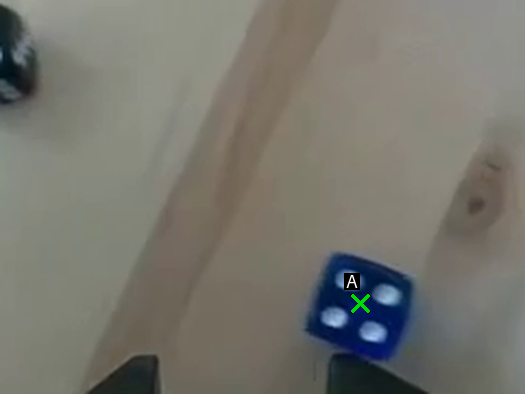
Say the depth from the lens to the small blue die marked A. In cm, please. 10.6
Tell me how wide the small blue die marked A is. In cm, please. 1.4
